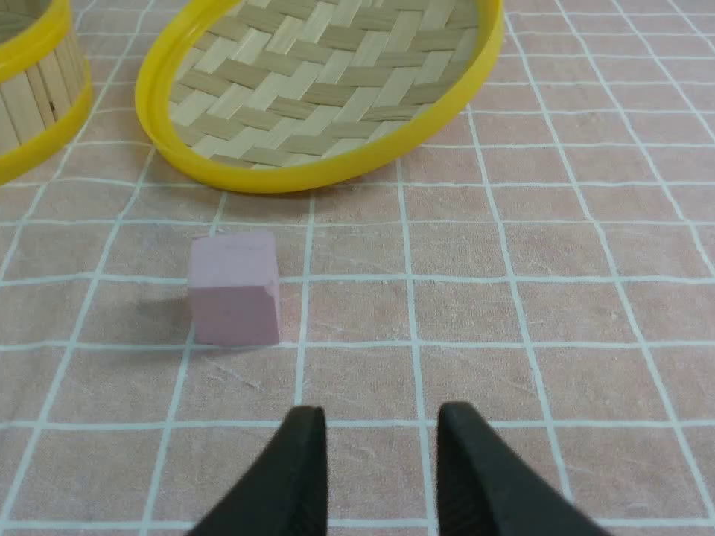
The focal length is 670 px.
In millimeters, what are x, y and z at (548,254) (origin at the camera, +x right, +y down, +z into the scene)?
(95, -6, 336)

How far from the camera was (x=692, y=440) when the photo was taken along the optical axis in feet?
0.84

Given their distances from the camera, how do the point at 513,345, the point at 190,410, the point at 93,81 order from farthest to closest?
1. the point at 93,81
2. the point at 513,345
3. the point at 190,410

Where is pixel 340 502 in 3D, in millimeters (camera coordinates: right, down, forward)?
(-6, 83, 236)

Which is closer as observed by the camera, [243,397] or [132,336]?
[243,397]

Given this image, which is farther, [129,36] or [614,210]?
[129,36]

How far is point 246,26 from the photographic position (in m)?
0.48

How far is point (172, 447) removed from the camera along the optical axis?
0.830 feet

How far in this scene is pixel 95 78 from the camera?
18.93 inches

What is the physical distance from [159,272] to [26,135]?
135 mm

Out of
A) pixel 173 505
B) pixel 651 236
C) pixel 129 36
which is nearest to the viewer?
pixel 173 505

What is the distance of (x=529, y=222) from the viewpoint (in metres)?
0.36

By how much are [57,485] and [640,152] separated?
0.35 metres

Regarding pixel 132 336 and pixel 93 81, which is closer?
pixel 132 336

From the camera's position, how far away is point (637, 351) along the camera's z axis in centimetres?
28.9

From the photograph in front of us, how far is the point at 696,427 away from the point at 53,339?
0.874 feet

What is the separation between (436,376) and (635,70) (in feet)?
1.06

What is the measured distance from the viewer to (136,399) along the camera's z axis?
0.886 ft

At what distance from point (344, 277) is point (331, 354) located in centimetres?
4.9

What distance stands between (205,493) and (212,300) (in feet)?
0.24

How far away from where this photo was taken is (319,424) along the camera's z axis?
0.11 metres

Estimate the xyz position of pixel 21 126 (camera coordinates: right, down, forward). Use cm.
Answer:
(-18.9, -7.9, 38.1)

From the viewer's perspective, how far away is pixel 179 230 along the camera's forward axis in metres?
0.35
